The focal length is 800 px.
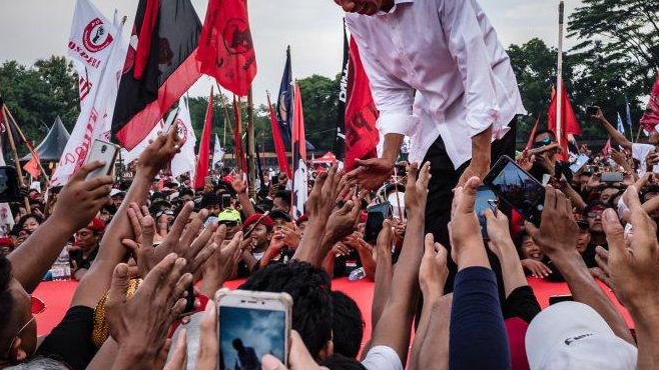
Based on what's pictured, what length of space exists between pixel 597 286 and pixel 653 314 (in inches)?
43.4

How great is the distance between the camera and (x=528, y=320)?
270 centimetres

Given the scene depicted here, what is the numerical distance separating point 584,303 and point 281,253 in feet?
13.8

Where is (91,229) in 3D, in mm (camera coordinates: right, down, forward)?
(-2245, 421, 7625)

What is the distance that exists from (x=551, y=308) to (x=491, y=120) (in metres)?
0.76

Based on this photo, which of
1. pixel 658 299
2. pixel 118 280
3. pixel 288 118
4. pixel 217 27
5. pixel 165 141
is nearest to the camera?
pixel 658 299

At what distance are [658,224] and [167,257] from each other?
629cm

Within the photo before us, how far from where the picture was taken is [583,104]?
149 feet

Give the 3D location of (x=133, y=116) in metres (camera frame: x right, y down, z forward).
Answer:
(-1.80, -0.63, 7.42)

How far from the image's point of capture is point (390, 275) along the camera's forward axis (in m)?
3.50

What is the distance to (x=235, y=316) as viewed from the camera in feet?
4.20

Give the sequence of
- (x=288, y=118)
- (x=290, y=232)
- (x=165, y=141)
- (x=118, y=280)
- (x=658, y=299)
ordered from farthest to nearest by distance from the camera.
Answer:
(x=288, y=118)
(x=290, y=232)
(x=165, y=141)
(x=118, y=280)
(x=658, y=299)

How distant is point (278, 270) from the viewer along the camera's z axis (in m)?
2.19

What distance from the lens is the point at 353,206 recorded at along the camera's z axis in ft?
11.1

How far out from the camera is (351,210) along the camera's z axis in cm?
340

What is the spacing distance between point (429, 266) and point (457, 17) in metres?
0.95

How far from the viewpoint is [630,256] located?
166 cm

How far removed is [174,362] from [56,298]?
5784 millimetres

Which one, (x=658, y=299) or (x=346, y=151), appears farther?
(x=346, y=151)

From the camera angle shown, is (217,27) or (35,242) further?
(217,27)

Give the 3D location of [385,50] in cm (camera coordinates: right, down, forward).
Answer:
(21, -52, 304)

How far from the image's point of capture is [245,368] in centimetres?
129

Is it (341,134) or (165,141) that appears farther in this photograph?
(341,134)
